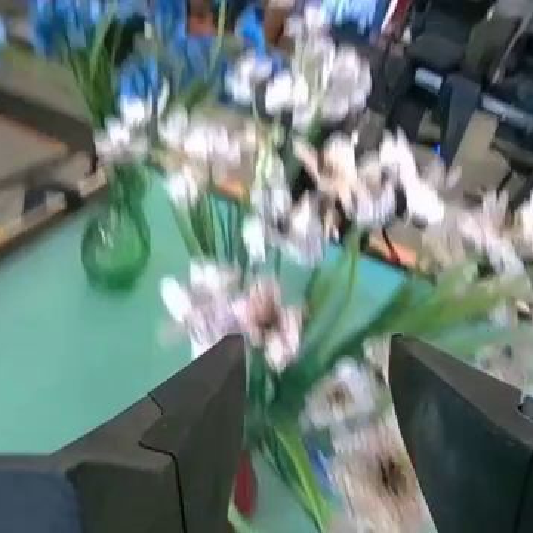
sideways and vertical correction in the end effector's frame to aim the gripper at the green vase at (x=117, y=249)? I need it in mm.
183 millimetres left, 98 millimetres down
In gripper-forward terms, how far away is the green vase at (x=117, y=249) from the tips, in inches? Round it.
15 inches
